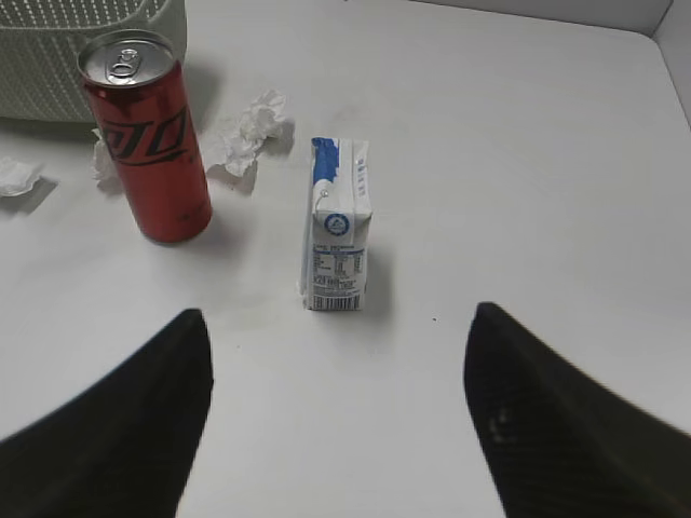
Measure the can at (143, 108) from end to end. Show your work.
Actual span: about 14.2 cm
Edge pixels: (115, 31), (190, 237)
Span in the image = sqrt((190 - 115)^2 + (237 - 31)^2) = 219 px
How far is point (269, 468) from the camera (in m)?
0.293
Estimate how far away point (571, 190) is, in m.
0.443
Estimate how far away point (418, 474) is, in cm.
29.5
